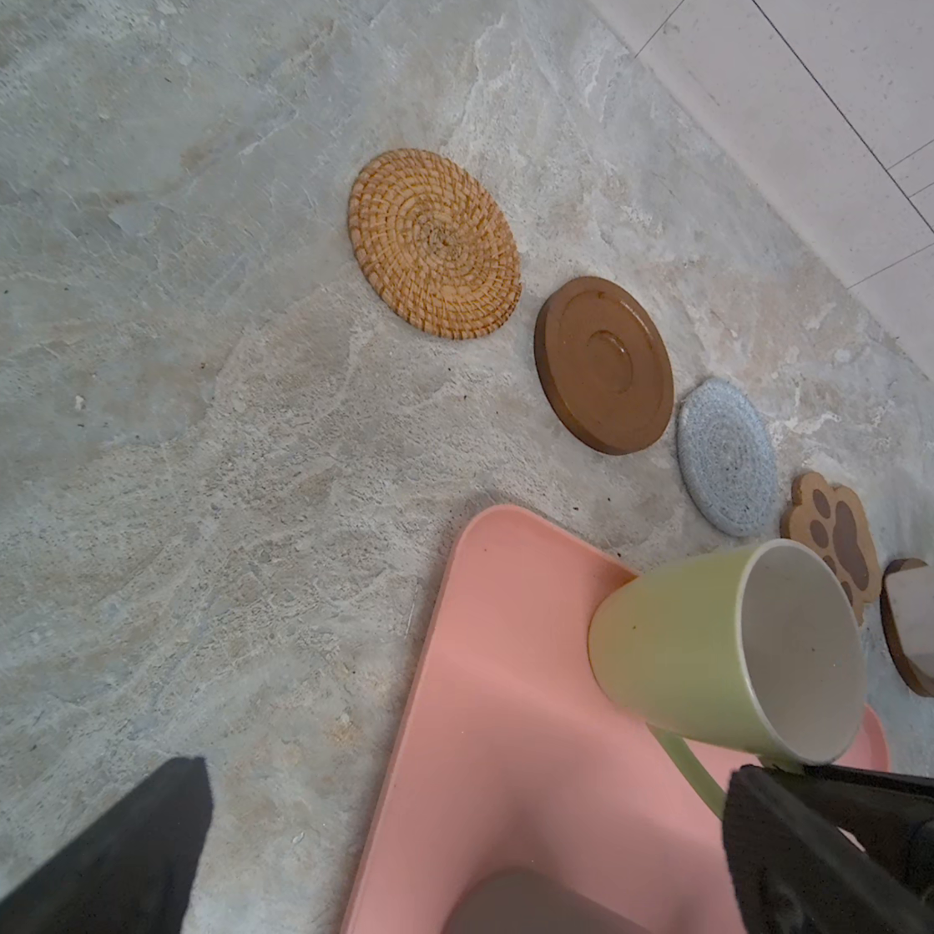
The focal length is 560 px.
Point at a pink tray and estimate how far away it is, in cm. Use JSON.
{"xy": [531, 779], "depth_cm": 27.1}
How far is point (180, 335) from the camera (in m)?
0.24
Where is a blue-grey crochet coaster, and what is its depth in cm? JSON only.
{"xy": [725, 445], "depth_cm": 40.3}
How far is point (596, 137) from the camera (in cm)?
42.0
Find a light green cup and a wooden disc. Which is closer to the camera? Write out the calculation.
Light green cup: pixel (725, 643), depth ≈ 23.9 cm
Wooden disc: pixel (603, 365), depth ≈ 35.5 cm
Depths: 23.9 < 35.5
Closer to the camera: light green cup
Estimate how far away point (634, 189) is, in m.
0.43
